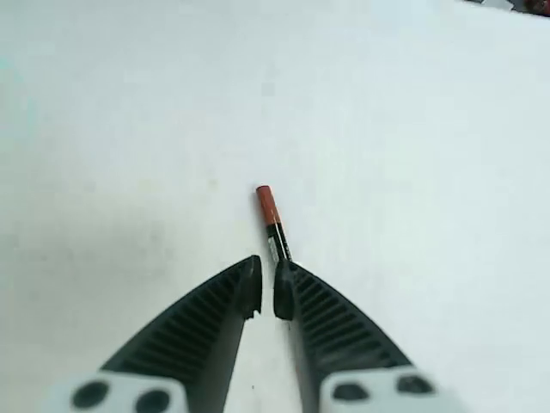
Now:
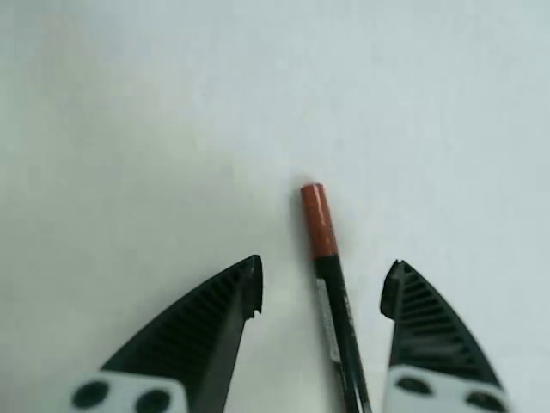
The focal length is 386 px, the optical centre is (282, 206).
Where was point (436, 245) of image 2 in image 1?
[342, 224]
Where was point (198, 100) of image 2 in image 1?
[194, 147]
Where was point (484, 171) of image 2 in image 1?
[365, 180]
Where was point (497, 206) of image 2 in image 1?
[375, 200]
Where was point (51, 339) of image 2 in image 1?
[100, 293]
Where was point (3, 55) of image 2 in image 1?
[79, 126]
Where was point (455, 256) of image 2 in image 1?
[355, 230]
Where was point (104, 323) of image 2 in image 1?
[136, 280]
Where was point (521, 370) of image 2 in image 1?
[407, 299]
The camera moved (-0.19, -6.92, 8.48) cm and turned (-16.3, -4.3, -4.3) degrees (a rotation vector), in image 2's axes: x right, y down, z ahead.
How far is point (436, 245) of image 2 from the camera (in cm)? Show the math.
In image 1: (342, 224)
Lens distortion: small
With the camera's turn undone = (342, 224) rotated by (16.3, 4.3, 4.3) degrees = (377, 118)
Disparity in y = 118 − 245 = -127 px
Pixels from centre = 118 − 206 = -88 px
Depth = (focal length × move down − pixels from centre × move ahead) / disparity = (386 × (-6.92) − (-88) × 8.48) / (-127) = (-2671.12 − (-746.24)) / (-127) = -1924.88 / (-127) = 15.2 cm
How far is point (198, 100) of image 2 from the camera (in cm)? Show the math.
In image 1: (194, 147)
Lens distortion: small
With the camera's turn undone = (194, 147) rotated by (16.3, 4.3, 4.3) degrees = (227, 22)
Disparity in y = 22 − 100 = -78 px
Pixels from centre = 22 − 206 = -184 px
Depth = (focal length × move down − pixels from centre × move ahead) / disparity = (386 × (-6.92) − (-184) × 8.48) / (-78) = (-2671.12 − (-1560.32)) / (-78) = -1110.8 / (-78) = 14.2 cm
